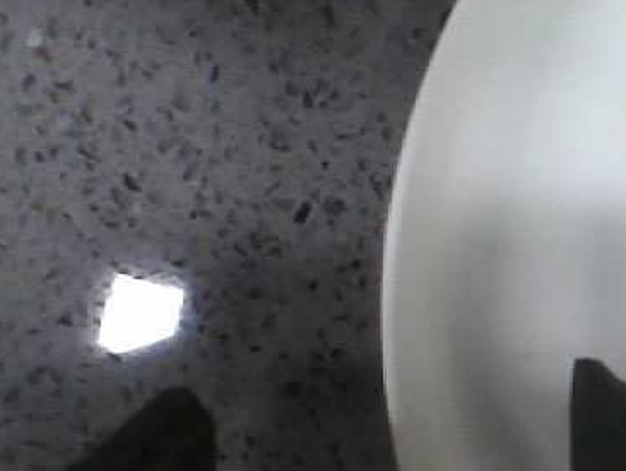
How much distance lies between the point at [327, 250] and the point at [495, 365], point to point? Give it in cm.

3.2

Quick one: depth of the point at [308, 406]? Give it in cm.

13.2

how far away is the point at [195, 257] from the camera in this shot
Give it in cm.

13.2

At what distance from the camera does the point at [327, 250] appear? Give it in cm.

13.0

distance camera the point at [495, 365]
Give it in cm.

12.9

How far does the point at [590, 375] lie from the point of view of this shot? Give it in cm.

11.6

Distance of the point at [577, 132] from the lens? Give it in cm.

12.3

